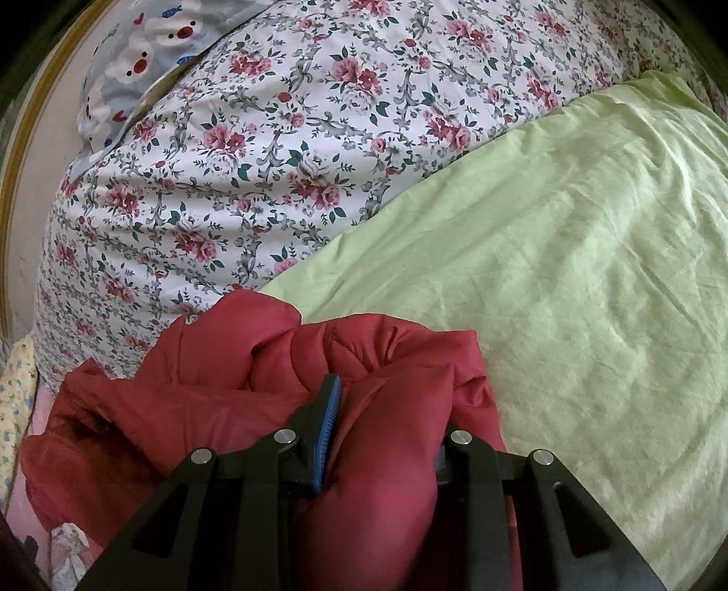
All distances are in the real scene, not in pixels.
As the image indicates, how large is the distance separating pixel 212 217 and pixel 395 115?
0.206 metres

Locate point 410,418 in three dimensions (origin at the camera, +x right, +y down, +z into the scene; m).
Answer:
(0.013, 0.033, 0.082)

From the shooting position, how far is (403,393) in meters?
0.093

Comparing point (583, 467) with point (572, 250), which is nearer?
point (583, 467)

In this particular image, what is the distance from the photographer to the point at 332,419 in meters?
0.093

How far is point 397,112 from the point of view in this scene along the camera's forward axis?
0.719ft

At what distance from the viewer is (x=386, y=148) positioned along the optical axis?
228 millimetres

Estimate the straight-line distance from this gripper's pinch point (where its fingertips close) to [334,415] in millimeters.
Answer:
37

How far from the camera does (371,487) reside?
61 millimetres

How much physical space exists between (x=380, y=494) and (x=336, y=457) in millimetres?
23

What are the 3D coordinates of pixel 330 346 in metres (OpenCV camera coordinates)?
(-0.022, 0.020, 0.155)

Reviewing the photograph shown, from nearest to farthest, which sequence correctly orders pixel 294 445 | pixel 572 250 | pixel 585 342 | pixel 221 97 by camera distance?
pixel 294 445, pixel 585 342, pixel 572 250, pixel 221 97

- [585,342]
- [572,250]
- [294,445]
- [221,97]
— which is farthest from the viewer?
[221,97]

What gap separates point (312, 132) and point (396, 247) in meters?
0.137

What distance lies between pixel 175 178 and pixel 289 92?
0.460 ft

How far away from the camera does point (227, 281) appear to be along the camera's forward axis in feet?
0.945

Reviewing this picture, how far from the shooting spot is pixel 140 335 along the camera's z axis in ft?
1.004

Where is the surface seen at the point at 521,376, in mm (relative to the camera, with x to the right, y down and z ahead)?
(76, 32, 123)

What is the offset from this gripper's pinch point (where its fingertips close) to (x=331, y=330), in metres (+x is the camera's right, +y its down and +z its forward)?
(-0.023, -0.025, 0.031)

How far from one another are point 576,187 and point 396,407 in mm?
203

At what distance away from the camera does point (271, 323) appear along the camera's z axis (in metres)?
0.202

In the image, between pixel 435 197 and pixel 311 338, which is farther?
pixel 435 197

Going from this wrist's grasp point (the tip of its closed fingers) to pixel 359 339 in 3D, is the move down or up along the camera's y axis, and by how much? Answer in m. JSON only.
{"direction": "up", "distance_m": 0.022}

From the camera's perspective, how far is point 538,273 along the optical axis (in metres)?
0.143

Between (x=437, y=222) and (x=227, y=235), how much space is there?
0.674ft

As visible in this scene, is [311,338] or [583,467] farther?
[311,338]

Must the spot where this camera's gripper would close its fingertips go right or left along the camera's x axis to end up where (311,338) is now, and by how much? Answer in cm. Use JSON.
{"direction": "left", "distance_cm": 3.5}
